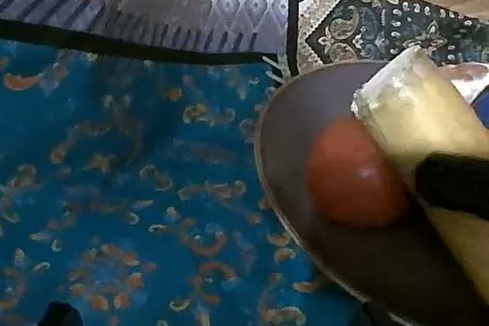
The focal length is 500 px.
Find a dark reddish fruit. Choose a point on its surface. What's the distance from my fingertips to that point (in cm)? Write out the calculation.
Where the fingertips would meet: at (215, 312), depth ≈ 13.1 cm
Dark reddish fruit: at (354, 185), depth ≈ 19.3 cm
Ahead = object depth - fingertip depth = 19.3 - 13.1 = 6.2 cm
Right of the fingertips ≈ 5.5 cm
Down from the fingertips ≈ -3.4 cm
Total distance = √(ahead² + right² + down²) = √(6.2² + 5.5² + (-3.4)²) = 9.0 cm
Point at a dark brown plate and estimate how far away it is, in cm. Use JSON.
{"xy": [399, 266], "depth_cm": 19.9}
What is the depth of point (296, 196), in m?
0.22
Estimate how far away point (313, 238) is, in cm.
19.6
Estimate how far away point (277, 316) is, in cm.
19.1
